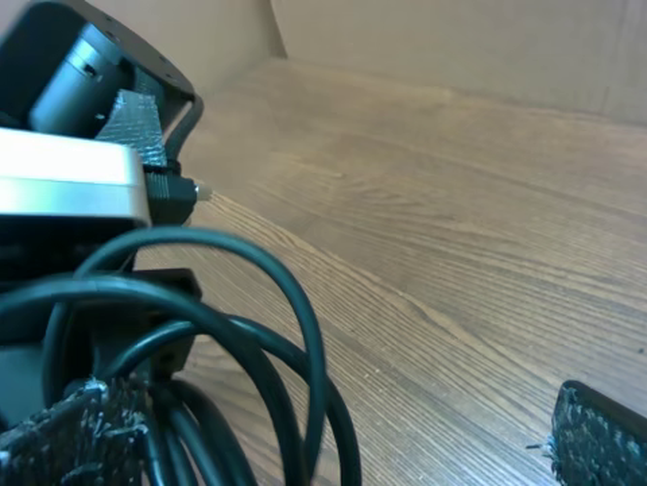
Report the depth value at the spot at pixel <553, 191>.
From the viewpoint of this photo, the spot at pixel <553, 191> is 49.1 centimeters away.
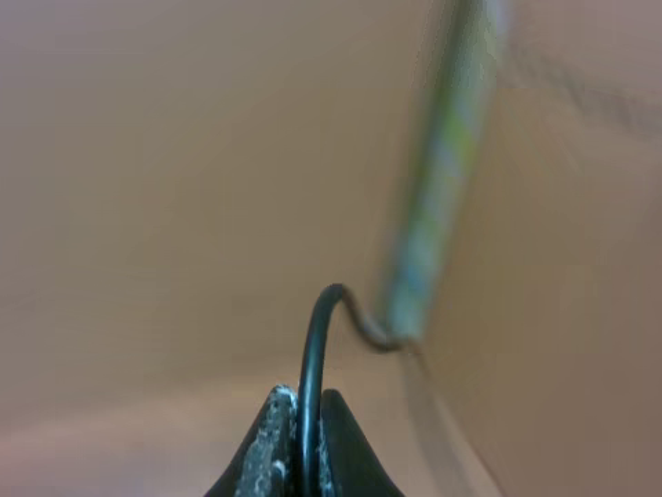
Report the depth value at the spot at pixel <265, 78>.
From the viewpoint of this photo, the spot at pixel <265, 78> is 41.5 centimeters away.
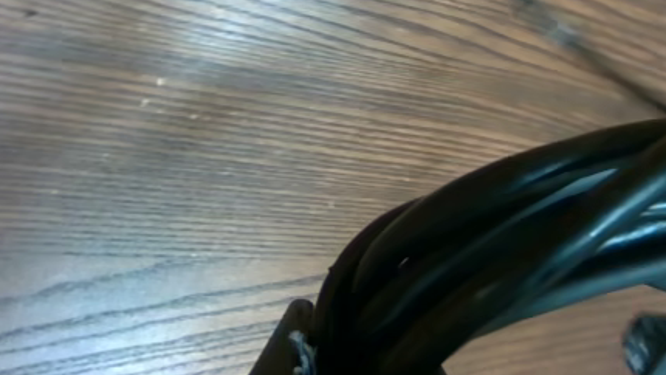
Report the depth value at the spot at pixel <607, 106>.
From the viewpoint of this photo, the spot at pixel <607, 106> is 29.5 centimeters away.
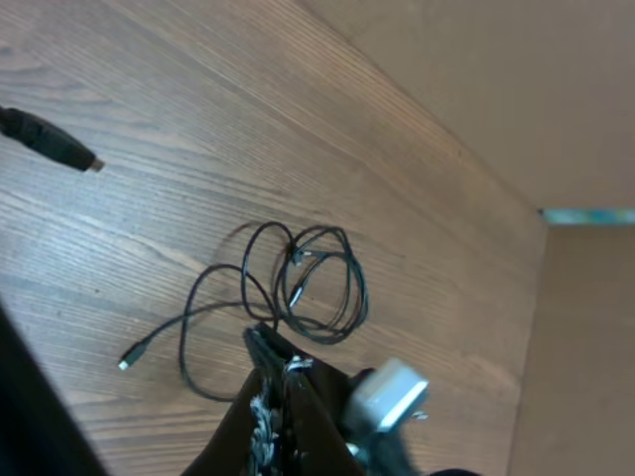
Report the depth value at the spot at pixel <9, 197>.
From the viewpoint of this photo, the spot at pixel <9, 197> is 36.0 centimeters away.
